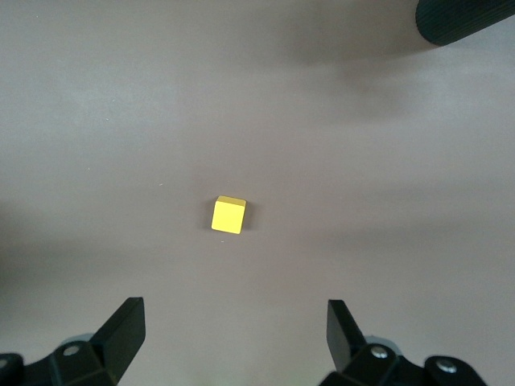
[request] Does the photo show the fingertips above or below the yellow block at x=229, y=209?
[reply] Below
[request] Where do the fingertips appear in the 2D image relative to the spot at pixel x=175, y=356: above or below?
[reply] Above
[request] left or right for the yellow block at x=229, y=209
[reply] Left
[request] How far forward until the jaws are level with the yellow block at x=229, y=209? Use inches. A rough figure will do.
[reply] Approx. 14 inches
